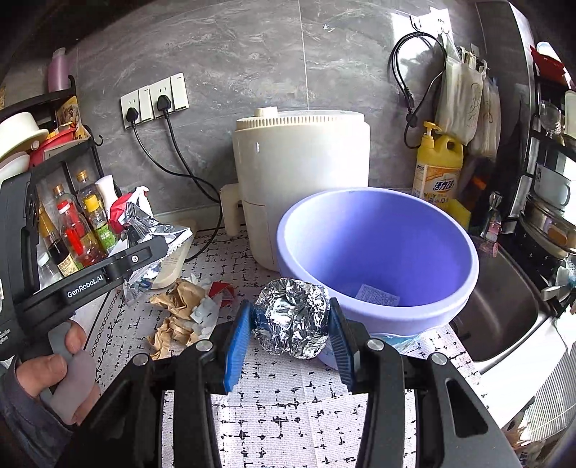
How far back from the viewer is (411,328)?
0.12m

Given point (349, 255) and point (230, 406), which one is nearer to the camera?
point (230, 406)

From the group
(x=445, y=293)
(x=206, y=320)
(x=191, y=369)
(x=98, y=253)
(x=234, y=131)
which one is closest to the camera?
(x=191, y=369)

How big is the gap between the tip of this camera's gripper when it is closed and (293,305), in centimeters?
1.9

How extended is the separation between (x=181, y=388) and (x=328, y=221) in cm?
24.2

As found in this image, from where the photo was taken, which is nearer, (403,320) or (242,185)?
(403,320)

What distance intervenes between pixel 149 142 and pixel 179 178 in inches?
4.88

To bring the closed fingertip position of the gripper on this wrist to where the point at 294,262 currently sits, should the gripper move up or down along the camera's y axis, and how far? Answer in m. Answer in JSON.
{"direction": "up", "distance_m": 0.025}

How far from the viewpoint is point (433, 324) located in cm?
12.0

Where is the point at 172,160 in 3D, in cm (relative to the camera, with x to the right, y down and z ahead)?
(-27.1, -20.5, 44.5)

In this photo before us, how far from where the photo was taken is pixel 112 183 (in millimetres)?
404

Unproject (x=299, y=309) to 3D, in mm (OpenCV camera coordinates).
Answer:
(6, 32, 110)

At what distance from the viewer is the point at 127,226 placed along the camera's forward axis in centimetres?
17.8

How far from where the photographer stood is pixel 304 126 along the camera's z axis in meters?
0.23

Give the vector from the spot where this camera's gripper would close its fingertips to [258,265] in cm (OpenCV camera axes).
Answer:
(-5.6, -0.2, 28.2)

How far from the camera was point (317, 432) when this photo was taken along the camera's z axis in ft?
0.58

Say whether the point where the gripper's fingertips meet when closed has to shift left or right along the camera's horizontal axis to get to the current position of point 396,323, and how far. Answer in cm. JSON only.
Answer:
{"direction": "right", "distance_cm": 6.6}

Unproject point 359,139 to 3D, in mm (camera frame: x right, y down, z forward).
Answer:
(90, -135, 246)

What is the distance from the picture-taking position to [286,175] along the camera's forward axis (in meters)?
0.27

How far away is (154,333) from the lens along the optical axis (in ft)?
0.96

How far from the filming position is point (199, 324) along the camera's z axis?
0.29 meters

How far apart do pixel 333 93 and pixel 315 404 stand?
0.55 metres

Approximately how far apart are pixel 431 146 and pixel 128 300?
0.73 meters

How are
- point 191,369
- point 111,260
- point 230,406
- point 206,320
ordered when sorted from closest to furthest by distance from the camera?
point 191,369 → point 111,260 → point 230,406 → point 206,320

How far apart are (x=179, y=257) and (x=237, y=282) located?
0.444 feet

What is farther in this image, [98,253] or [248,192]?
[98,253]

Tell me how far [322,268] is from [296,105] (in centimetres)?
35.0
